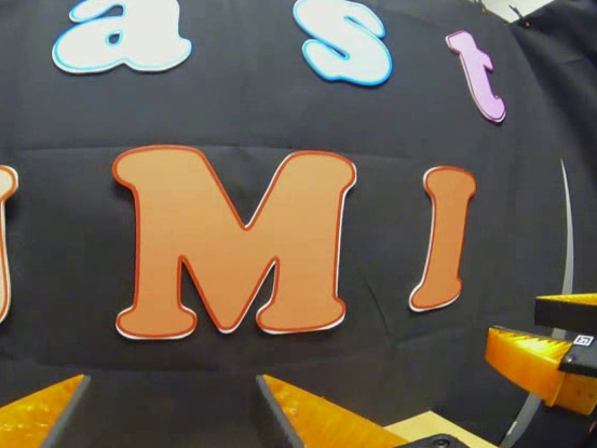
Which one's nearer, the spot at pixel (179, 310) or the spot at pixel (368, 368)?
the spot at pixel (179, 310)

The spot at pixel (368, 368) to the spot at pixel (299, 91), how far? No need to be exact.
about 0.55m

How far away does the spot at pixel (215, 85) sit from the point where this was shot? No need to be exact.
about 0.48m

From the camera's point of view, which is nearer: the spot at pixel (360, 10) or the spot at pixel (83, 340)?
the spot at pixel (83, 340)

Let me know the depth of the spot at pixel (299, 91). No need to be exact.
about 0.51m

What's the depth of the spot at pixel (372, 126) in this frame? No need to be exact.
about 0.56m

